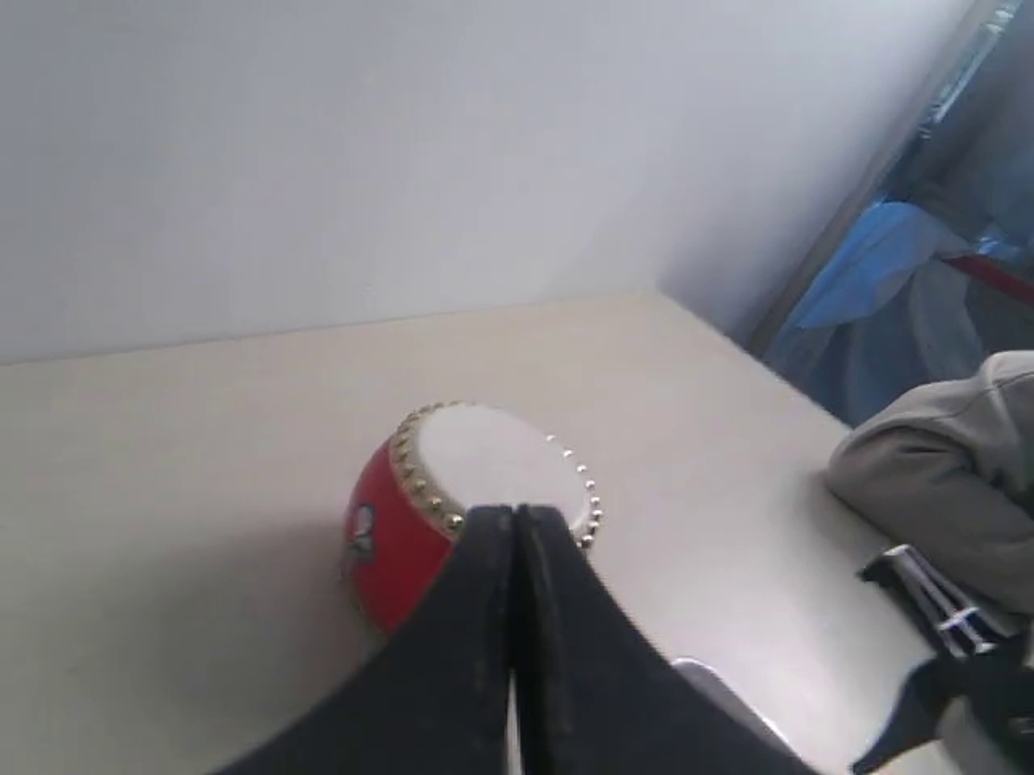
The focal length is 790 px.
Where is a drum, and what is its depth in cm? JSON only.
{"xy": [454, 459], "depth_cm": 42.3}
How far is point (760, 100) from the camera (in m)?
0.96
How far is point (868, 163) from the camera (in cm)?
139.1
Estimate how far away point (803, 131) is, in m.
1.10
